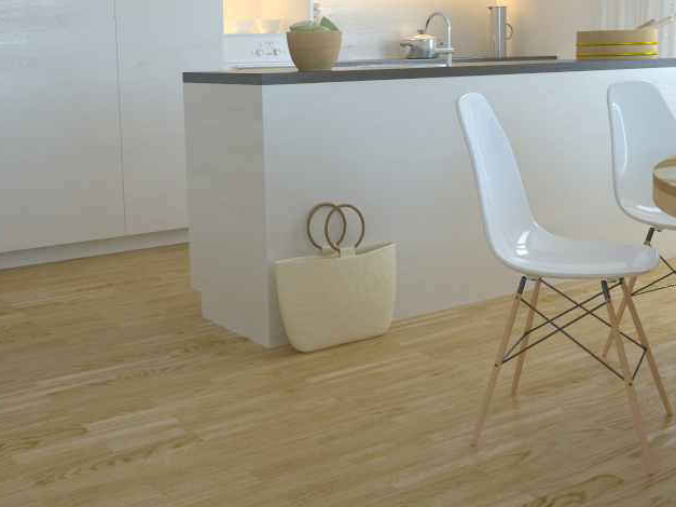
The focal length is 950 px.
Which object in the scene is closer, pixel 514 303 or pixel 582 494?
pixel 582 494

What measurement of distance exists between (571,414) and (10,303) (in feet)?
7.90

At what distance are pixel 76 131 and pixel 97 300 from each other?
1047 mm

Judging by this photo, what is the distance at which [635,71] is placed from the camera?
425 cm

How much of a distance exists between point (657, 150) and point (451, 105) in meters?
0.80

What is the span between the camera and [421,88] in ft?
11.7

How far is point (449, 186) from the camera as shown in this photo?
12.2 feet

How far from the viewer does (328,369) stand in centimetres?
313

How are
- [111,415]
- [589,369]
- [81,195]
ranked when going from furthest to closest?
[81,195]
[589,369]
[111,415]

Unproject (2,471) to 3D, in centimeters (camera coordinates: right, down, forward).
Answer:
(-83, 54, 243)

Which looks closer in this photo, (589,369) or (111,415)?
(111,415)

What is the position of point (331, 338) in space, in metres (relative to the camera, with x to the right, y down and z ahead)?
(-0.02, 0.29, 3.33)

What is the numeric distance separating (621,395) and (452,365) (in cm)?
55

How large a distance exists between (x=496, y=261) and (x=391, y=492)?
180 cm

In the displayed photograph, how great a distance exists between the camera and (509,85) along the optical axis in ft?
12.5

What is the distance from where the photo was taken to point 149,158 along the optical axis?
16.1 feet

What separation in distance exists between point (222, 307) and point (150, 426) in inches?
37.8

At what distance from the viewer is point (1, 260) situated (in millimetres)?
4647

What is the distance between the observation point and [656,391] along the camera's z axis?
2.89 metres

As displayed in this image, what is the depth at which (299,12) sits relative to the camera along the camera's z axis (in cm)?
543

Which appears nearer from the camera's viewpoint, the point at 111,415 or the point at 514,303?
the point at 514,303

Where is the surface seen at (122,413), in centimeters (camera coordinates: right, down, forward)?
(-62, 46, 279)

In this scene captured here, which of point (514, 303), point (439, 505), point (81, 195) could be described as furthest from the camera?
point (81, 195)
